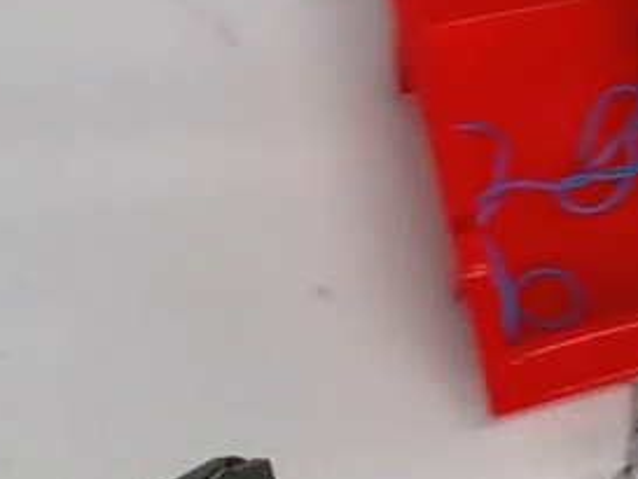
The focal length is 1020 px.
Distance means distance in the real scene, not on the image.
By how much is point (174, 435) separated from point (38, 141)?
135 mm

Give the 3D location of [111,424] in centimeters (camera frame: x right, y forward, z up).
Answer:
(-7.7, 40.2, -7.1)

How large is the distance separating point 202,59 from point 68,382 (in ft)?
0.47

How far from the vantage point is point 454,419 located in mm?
383

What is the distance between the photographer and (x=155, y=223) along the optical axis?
428 millimetres

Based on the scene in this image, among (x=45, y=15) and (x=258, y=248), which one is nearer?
(x=258, y=248)

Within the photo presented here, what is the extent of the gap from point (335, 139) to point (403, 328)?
0.280ft

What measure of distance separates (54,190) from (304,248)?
0.10 meters

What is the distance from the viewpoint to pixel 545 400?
1.148ft

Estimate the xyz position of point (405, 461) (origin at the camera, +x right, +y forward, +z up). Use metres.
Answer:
(0.032, 0.381, -0.085)

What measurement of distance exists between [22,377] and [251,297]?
0.296ft

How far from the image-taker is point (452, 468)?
1.237 feet

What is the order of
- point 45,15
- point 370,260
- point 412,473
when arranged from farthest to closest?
point 45,15
point 370,260
point 412,473

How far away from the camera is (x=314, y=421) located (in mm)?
391

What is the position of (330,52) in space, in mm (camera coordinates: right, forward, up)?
(6, 444, 77)

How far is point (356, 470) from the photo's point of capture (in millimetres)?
382

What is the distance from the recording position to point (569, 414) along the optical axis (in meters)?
0.38

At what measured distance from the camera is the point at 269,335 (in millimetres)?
405

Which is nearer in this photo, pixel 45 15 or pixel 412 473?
pixel 412 473

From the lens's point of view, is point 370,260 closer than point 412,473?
No

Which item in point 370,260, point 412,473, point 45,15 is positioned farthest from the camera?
point 45,15

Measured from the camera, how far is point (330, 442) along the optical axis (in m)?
0.39

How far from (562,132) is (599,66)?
0.113ft
